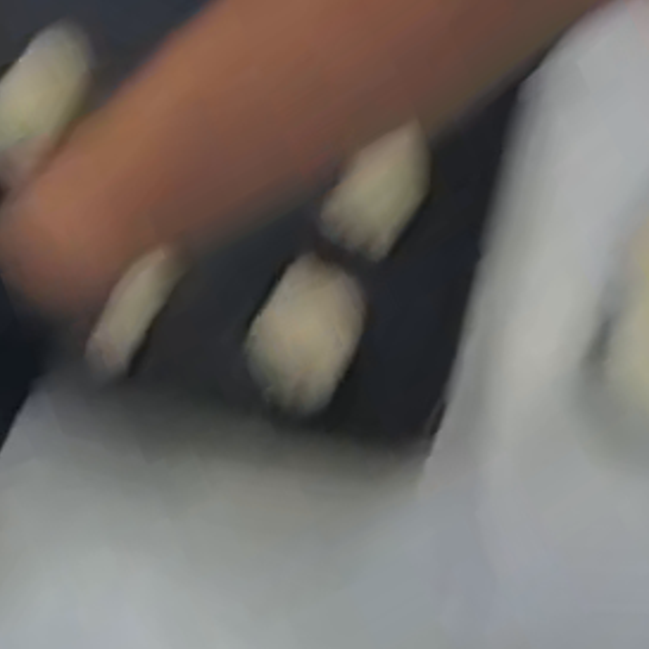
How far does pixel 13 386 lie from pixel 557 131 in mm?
272

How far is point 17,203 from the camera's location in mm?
476

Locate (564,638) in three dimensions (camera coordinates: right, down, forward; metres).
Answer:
(0.095, 0.125, 0.526)

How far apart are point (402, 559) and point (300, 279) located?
0.483 feet

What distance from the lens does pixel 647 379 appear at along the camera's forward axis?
25.41 inches

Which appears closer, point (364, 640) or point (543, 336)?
point (364, 640)

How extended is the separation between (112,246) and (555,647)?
23.3 centimetres

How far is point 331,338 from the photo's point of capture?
0.60 m

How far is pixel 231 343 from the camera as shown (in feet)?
2.19

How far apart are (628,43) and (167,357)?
10.38 inches

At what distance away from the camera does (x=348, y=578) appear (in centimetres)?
54.2

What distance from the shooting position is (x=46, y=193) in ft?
1.56

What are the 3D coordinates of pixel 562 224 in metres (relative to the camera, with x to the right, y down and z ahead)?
(0.111, -0.047, 0.622)

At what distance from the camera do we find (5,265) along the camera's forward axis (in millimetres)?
487

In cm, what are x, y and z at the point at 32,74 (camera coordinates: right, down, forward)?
(-15.3, -13.1, 69.4)

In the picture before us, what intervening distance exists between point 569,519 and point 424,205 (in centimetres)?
18.4

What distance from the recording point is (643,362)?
0.65m

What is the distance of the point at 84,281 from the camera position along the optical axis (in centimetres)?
49.9
